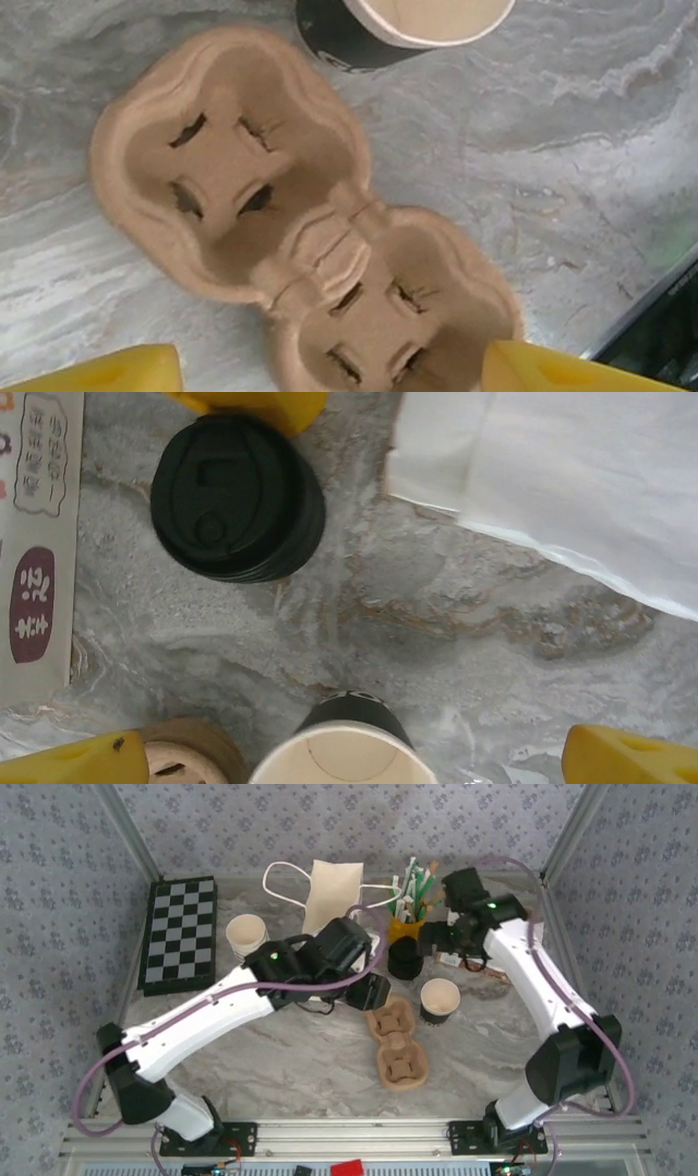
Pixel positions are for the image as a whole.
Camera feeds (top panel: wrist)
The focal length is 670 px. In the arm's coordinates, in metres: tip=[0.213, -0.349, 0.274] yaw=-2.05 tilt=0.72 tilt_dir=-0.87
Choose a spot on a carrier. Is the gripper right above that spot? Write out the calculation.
Carrier: pixel (305, 248)
Spot straight below the gripper: (168, 301)
Error right in the picture: about 0.051 m
Error up in the picture: about 0.024 m
Picture right, in the arm's axes = (cos(yaw), sin(yaw)) = (cos(-2.05), sin(-2.05)) = (-0.461, -0.887)
Picture up, in the arm's axes = (-sin(yaw), cos(yaw)) = (0.887, -0.461)
Move = error right * picture right + error up * picture up = 0.051 * (-0.461, -0.887) + 0.024 * (0.887, -0.461) = (-0.002, -0.056) m
Goal = tip + move = (0.213, -0.349) + (-0.002, -0.056) = (0.211, -0.405) m
Length of the move = sqrt((-0.002)^2 + (-0.056)^2) = 0.056 m
Lined up (within 0.02 m)? 0.056 >= 0.02, so no
